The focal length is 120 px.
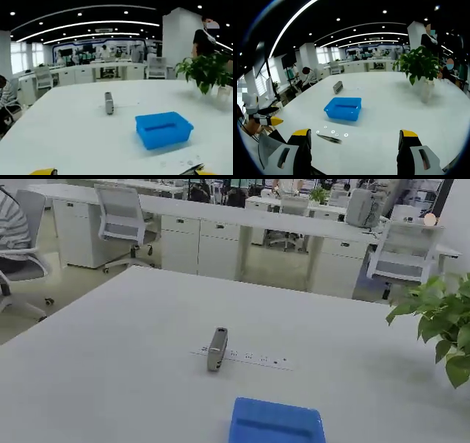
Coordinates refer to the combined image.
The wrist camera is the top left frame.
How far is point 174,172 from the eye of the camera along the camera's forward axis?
223 mm

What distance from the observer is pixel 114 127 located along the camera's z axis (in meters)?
0.436

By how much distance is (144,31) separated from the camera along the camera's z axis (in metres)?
5.492

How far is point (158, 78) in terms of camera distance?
9.459ft

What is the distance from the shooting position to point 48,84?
104.26 inches

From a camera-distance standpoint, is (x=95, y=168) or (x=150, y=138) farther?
(x=150, y=138)

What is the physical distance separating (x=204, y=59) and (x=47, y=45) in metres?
6.862

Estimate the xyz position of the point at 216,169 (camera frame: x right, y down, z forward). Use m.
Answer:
(0.270, 0.205, 0.195)

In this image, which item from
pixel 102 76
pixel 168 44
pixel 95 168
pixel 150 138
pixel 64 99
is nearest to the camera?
pixel 95 168

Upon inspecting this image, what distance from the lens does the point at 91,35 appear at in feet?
18.111

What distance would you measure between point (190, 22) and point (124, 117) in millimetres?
3366

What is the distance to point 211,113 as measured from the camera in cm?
49.4

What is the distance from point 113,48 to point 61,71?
3.542 m

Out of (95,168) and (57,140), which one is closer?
(95,168)

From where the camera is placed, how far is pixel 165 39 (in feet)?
11.469

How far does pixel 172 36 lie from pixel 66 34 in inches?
189.38

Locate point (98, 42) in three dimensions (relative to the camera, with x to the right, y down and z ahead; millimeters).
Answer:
(-863, -2150, 5619)
